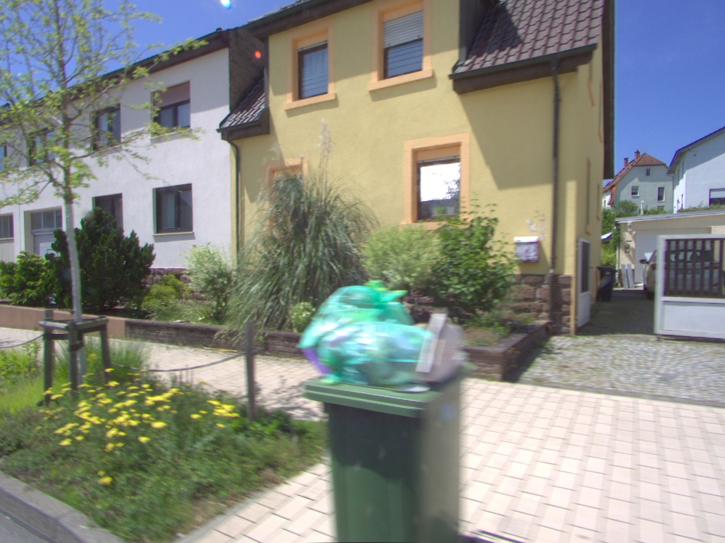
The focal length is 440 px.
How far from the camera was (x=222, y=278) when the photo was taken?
8.52 m

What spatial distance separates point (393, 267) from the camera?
6.57 metres

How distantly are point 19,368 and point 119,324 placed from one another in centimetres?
285

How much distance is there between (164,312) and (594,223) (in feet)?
34.7

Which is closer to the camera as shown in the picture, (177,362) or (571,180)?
(177,362)

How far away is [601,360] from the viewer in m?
6.07

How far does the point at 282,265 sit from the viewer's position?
7.60 meters

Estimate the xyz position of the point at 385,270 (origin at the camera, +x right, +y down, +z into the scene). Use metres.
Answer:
(0.36, -0.01, 6.85)

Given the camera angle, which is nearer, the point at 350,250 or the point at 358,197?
the point at 350,250

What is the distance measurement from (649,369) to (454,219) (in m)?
3.40

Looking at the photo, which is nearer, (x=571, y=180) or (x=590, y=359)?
(x=590, y=359)

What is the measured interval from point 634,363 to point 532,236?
2.70 meters

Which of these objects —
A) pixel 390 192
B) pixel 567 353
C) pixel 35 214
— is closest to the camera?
pixel 567 353

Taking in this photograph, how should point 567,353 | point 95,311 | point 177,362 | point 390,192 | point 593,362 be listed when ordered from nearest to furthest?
point 593,362 → point 567,353 → point 177,362 → point 390,192 → point 95,311

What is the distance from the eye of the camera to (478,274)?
20.9 feet

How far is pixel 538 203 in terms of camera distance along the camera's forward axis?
7.79 m

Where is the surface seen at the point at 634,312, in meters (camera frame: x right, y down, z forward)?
(6.37, 0.93, 10.42)

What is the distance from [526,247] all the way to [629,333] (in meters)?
2.35

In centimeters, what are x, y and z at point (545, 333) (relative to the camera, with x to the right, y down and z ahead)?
(304, 99, 739)

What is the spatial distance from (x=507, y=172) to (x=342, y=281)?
353 cm

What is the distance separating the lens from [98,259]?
9.94 metres

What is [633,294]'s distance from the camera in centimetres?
1493

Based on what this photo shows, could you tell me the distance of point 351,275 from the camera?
7.74 metres
